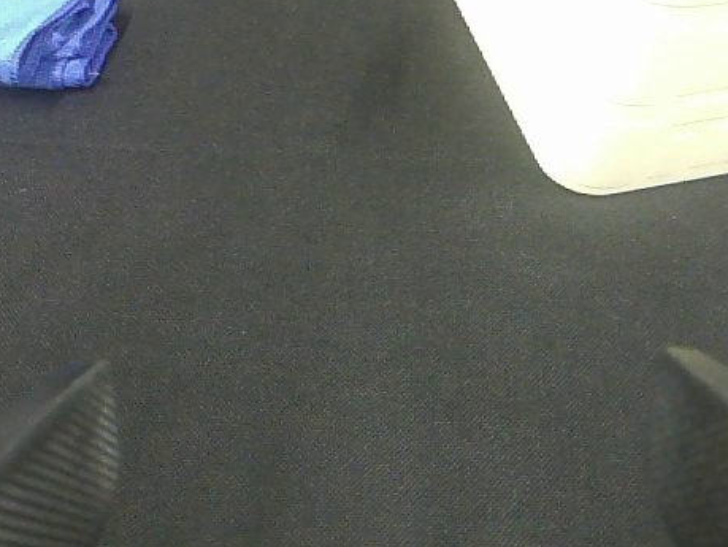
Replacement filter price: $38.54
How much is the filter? $38.54
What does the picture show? A robot gripper's open fingers are over a dark fabric-like surface, with a folded blue cloth at the top left and a white, rounded-corner object at the top right.
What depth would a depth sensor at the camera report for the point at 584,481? 35.6 cm
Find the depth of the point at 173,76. 49.1 cm
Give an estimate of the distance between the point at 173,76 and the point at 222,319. 18.0 cm
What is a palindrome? A palindrome is a word or phrase that reads the same forwards and backwards.
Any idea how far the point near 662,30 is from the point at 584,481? 20.0 cm
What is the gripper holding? Nothing
